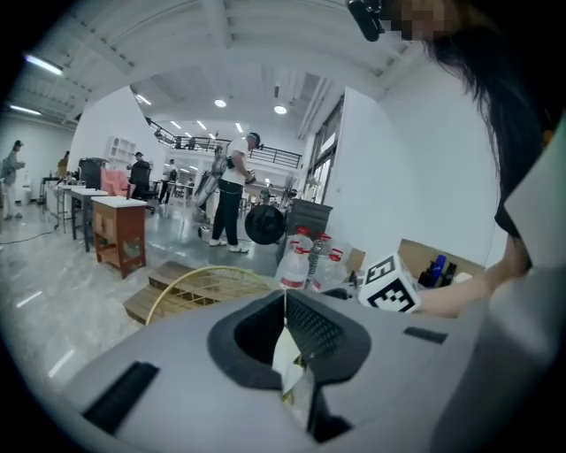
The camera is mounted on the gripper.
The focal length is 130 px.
Give me the difference in range between the surface at (349, 109) and the surface at (395, 150), the first being farther. Give it in meters. Just the number.
0.98

Estimate the distance between the camera and the surface at (234, 248). Give it in meters. Just the number.
1.67

How far from the camera would you say the surface at (213, 110) is in meters? Just the number.
4.51

What is the distance between the camera and the surface at (245, 113) in meters? Just the number.
4.92

What's the depth to the surface at (256, 243) in meters? Just the number.
2.29

What depth would a depth sensor at the camera report for the surface at (238, 109) in meters? Just the number.
4.69

how far apart the surface at (234, 248) and the surface at (256, 243)
Give it in meters. Just the number.
0.64

